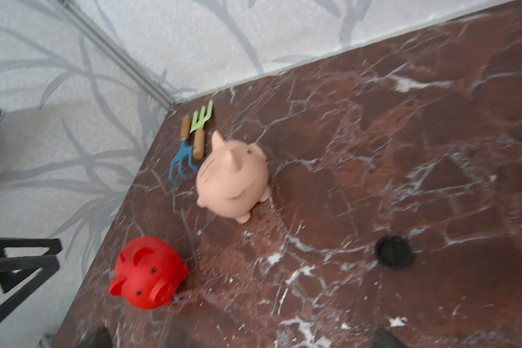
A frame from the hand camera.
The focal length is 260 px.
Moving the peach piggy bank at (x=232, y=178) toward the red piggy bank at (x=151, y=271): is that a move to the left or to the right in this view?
left
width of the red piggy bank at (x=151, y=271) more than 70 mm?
Yes
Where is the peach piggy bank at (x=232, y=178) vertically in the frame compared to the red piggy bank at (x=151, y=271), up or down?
up
